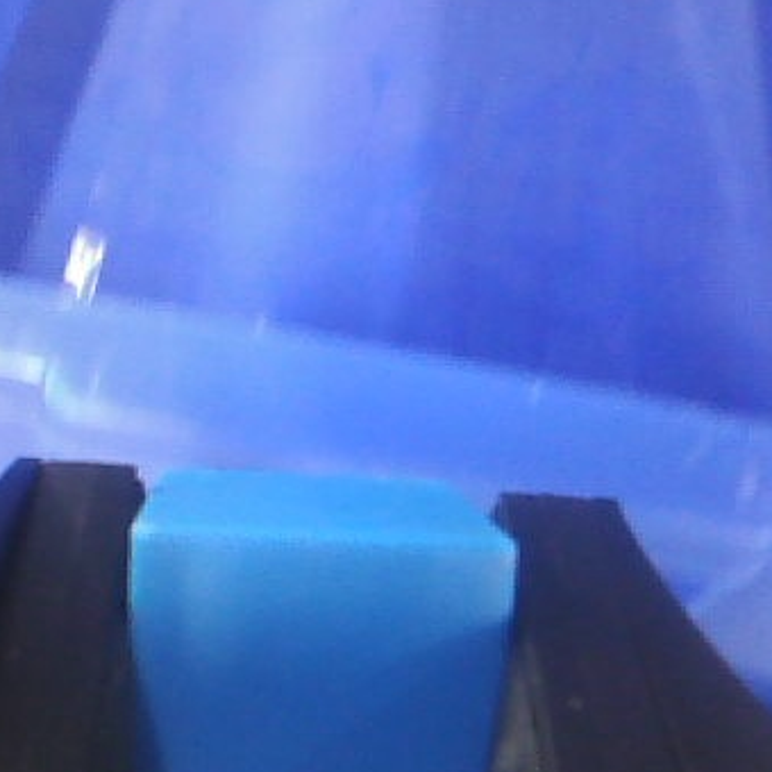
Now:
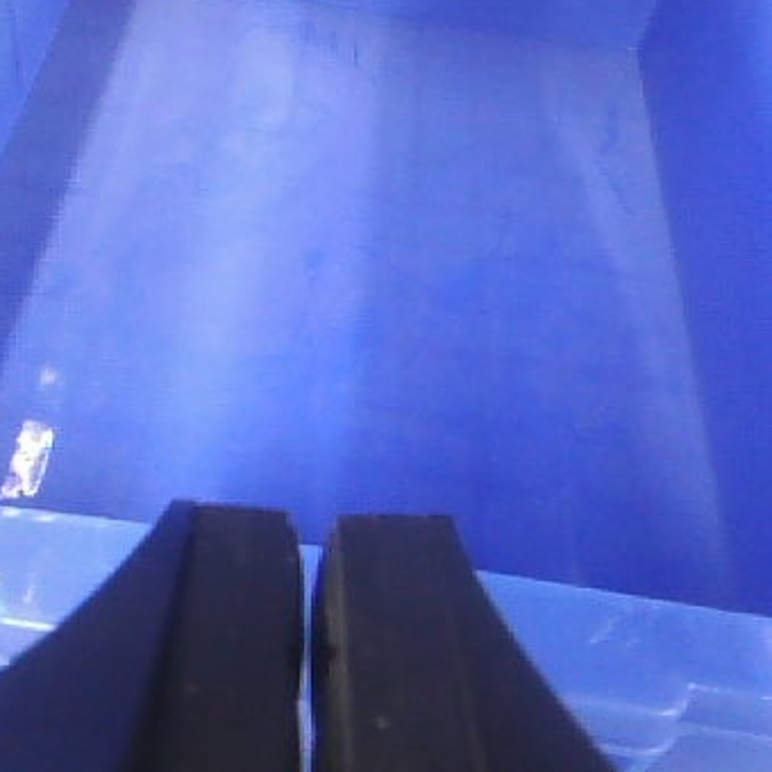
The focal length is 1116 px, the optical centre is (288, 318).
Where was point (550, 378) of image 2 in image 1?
[622, 207]
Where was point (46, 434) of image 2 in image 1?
[100, 242]
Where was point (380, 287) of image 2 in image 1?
[447, 106]
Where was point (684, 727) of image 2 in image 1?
[770, 557]
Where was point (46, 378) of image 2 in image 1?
[99, 188]
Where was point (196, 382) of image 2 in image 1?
[252, 199]
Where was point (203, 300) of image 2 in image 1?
[261, 114]
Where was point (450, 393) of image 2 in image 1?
[516, 220]
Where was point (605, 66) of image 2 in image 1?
out of view
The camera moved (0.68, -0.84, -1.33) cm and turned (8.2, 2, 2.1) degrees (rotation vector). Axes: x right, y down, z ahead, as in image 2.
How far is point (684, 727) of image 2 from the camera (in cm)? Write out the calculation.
Match in image 1: (770, 557)
Lens distortion: small
Corrected for the turn = (770, 557) rotated by (-8.2, -2, -2.1) degrees = (755, 708)
Parallax in x = 755 - 684 = 71 px
Pixels from centre = 755 - 288 = 467 px
Depth = (focal length × move right - pixels from centre × move ahead) / parallax = (1116 × 0.68 - 467 × (-1.33)) / 71 = (758.88 - (-621.11)) / 71 = 1379.99 / 71 = 19.4 cm
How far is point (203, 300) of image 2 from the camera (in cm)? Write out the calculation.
Match in image 1: (261, 114)
Lens distortion: small
Corrected for the turn = (261, 114) rotated by (-8.2, -2, -2.1) degrees = (218, 278)
Parallax in y = 278 - 300 = -22 px
Pixels from centre = 278 - 318 = -40 px
Depth = (focal length × move down - pixels from centre × move ahead) / parallax = (1116 × (-0.84) - (-40) × (-1.33)) / (-22) = (-937.44 - 53.2) / (-22) = -990.64 / (-22) = 45.0 cm
